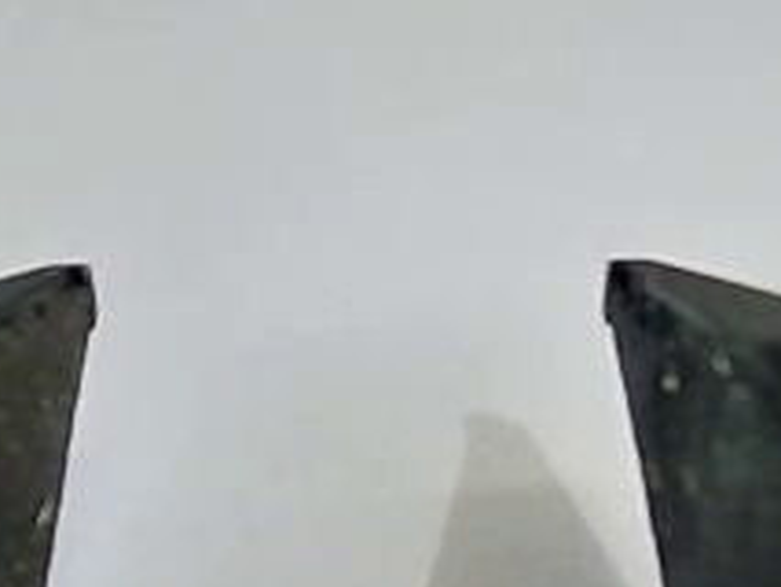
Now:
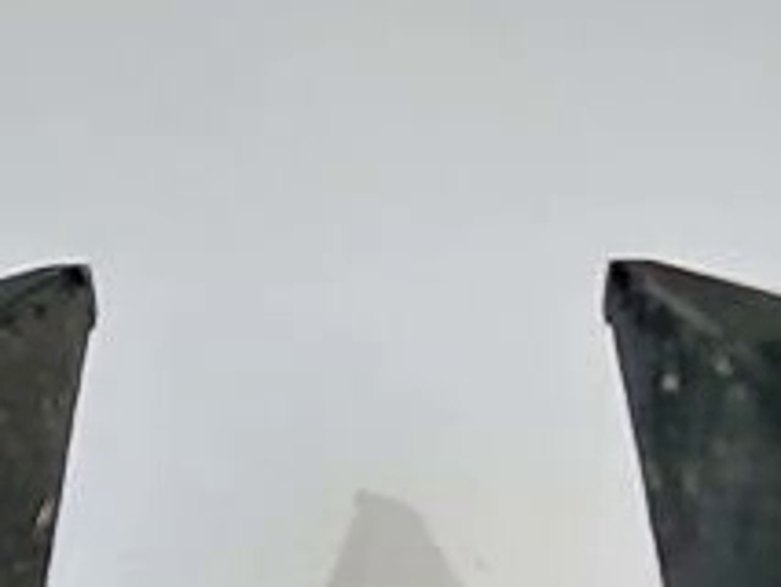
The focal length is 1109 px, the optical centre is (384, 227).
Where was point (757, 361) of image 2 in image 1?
on the gripper
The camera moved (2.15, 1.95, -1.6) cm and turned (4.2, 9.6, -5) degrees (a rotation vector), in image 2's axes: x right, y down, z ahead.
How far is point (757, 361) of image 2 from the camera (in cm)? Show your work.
Match in image 1: it moves with the camera, so can't triangulate
Depth ≈ 7.2 cm
